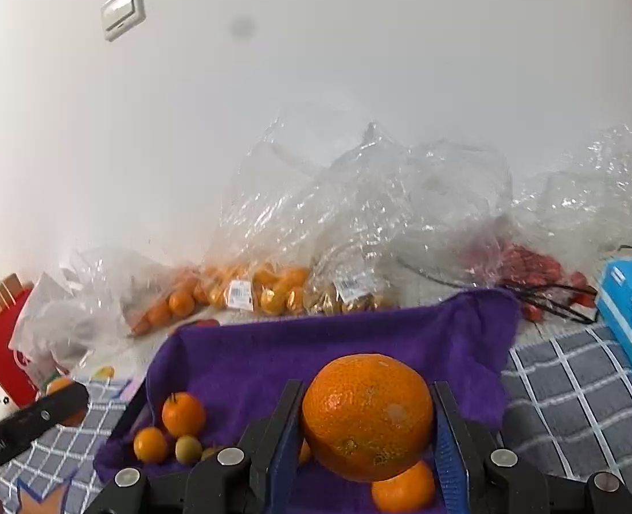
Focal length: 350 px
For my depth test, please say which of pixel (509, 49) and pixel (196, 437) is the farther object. pixel (509, 49)
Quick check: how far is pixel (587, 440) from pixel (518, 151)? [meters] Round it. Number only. 0.36
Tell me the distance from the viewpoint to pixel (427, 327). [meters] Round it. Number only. 0.31
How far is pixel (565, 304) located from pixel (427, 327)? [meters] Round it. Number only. 0.16
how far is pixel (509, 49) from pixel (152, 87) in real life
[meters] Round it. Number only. 0.51
